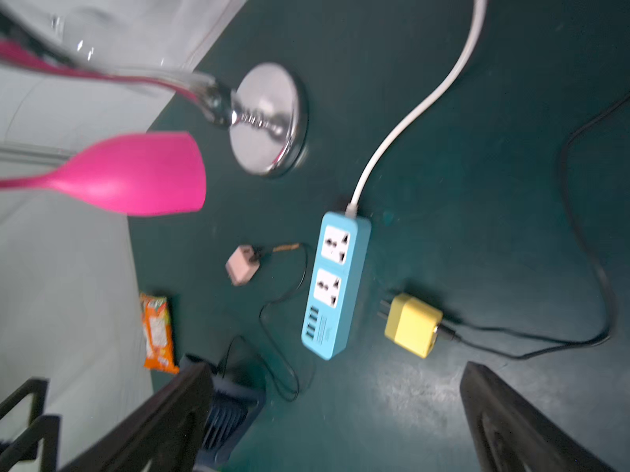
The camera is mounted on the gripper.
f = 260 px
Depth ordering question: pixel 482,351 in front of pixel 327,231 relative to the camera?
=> Yep.
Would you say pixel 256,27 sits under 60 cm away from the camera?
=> Yep.
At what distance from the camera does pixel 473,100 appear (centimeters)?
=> About 23.9 cm.
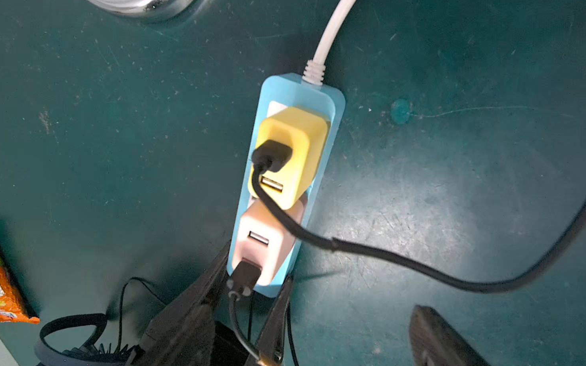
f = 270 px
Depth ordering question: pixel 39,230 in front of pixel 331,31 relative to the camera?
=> Nope.
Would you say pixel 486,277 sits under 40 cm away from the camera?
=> Yep.
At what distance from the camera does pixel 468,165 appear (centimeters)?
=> About 17.2 cm.
